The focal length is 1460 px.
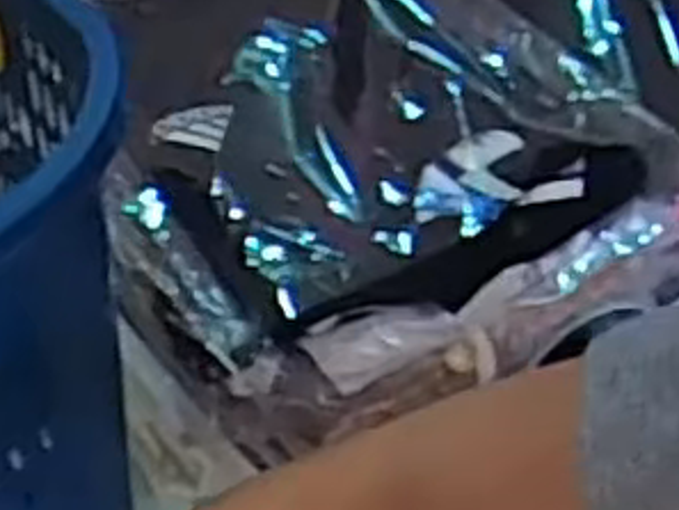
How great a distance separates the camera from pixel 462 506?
0.442 metres

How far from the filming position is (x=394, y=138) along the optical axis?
79.6 centimetres

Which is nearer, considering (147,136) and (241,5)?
(147,136)

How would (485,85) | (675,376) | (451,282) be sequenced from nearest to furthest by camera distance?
(675,376) < (451,282) < (485,85)

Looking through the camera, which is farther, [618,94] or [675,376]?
[618,94]

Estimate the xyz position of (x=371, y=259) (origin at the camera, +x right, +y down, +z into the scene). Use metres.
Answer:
(0.016, 0.002, 0.726)

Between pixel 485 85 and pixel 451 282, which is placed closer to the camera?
pixel 451 282

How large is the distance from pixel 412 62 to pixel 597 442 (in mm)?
507

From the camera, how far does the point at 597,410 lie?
35.7 cm

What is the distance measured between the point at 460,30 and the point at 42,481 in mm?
390

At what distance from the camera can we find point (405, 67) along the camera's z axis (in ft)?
2.740

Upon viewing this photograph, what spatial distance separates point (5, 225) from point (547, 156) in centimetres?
35.5

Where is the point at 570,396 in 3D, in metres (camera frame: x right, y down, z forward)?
(0.070, 0.043, 0.442)

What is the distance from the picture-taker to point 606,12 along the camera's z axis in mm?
859

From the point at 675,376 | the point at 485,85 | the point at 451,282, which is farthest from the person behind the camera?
the point at 485,85

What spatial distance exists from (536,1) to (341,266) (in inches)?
10.10

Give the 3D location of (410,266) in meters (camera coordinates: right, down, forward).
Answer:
(0.035, 0.006, 0.728)

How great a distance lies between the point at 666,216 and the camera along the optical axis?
31.68 inches

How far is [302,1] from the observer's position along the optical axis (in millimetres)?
904

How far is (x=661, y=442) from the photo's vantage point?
33.7cm

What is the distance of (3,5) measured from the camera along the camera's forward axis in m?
0.667

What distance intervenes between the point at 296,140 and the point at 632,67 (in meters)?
0.198
